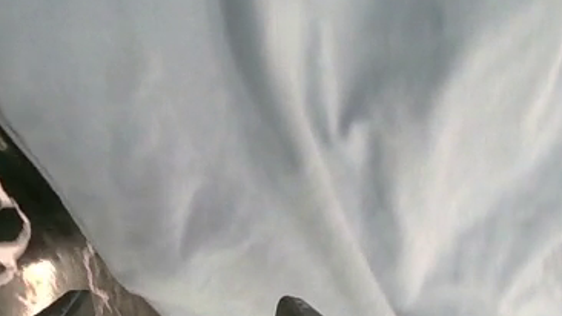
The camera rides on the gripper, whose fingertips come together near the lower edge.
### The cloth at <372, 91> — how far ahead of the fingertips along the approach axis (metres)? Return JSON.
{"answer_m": 0.110}

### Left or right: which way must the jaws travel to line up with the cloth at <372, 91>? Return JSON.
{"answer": "right"}

